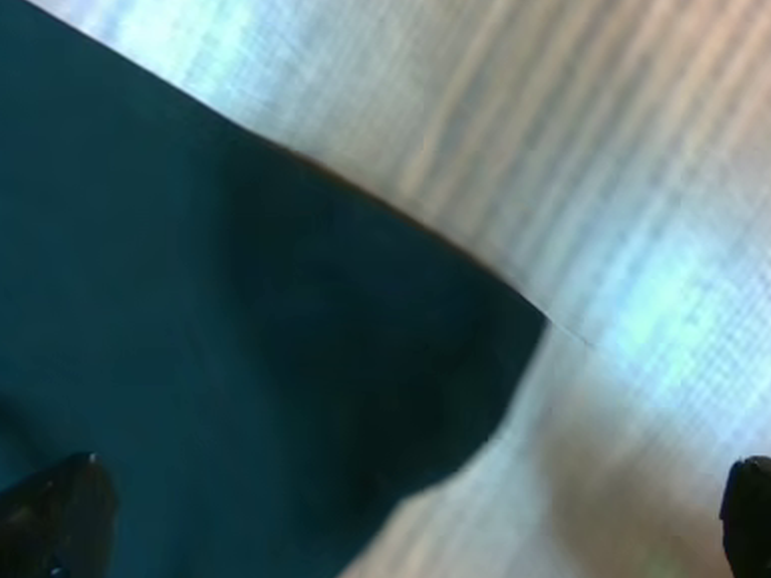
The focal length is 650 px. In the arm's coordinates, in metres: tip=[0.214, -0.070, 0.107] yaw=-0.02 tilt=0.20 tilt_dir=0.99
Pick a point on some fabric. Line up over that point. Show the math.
Fabric: at (87, 277)
Where the gripper would land: (380, 266)
Gap right in the picture ≈ -0.092 m
Gap up in the picture ≈ -0.002 m
Picture right, in the arm's axes = (cos(yaw), sin(yaw)) = (cos(-0.02), sin(-0.02)) = (1.000, -0.020)
Picture up, in the arm's axes = (-sin(yaw), cos(yaw)) = (0.020, 1.000)
Move = gap right × picture right + gap up × picture up = -0.092 × (1.000, -0.020) + (-0.002) × (0.020, 1.000) = (-0.092, 0.000) m
New position = tip + move = (0.214, -0.070) + (-0.092, 0.000) = (0.122, -0.070) m
Distance to move = √((-0.092)² + 0.000²) = 0.092 m
Lined up already (within 0.02 m)? 0.092 ≥ 0.02, so no
